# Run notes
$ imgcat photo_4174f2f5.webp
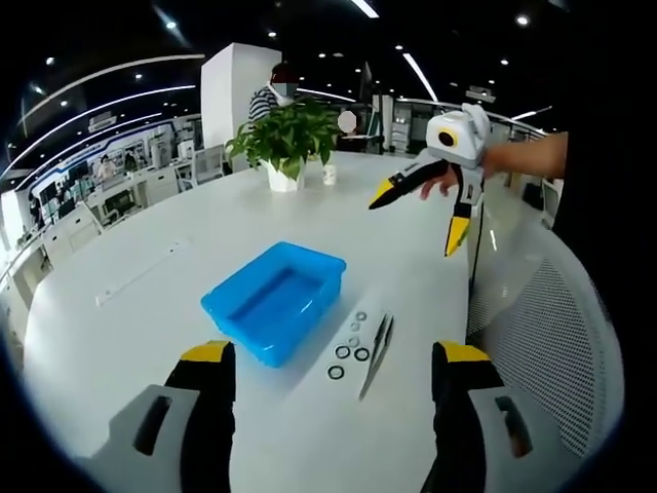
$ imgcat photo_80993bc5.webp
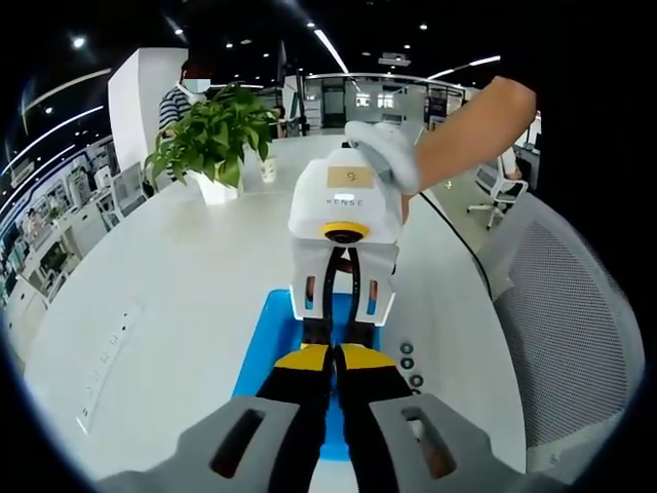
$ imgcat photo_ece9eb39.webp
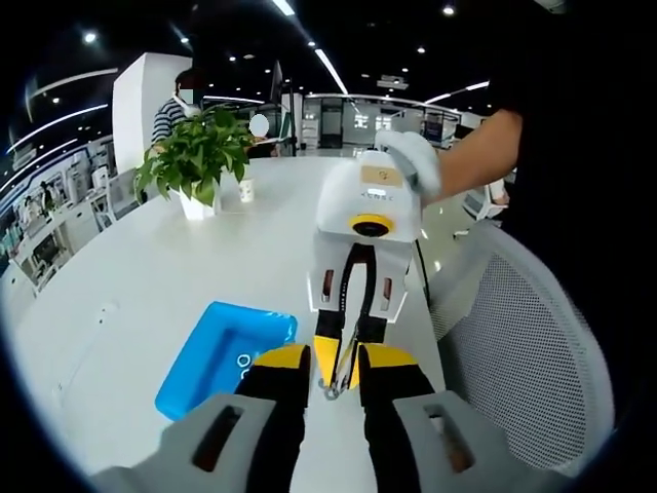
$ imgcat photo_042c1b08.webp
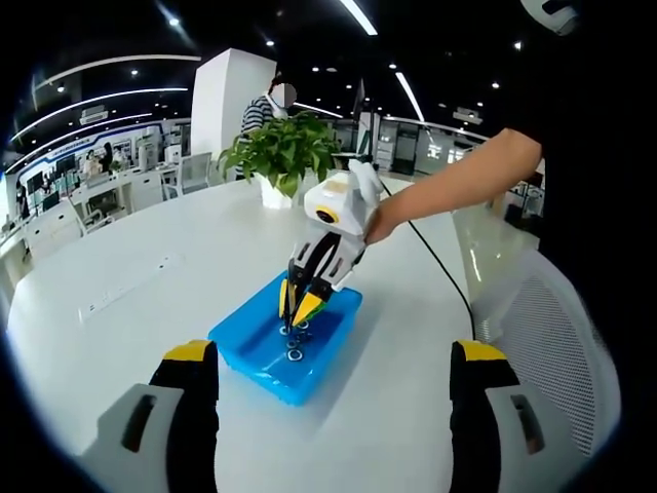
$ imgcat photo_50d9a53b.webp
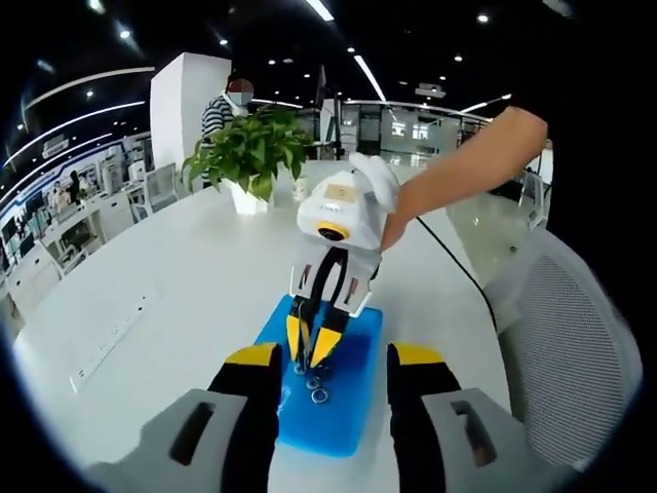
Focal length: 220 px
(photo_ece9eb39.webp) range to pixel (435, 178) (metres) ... 0.13
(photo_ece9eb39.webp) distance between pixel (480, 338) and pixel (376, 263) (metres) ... 0.20
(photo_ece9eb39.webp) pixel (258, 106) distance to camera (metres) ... 4.76
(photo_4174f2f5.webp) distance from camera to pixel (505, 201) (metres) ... 2.92
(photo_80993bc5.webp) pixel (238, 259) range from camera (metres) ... 0.37
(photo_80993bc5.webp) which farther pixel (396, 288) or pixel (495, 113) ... pixel (396, 288)
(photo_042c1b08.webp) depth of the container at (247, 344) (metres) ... 0.24
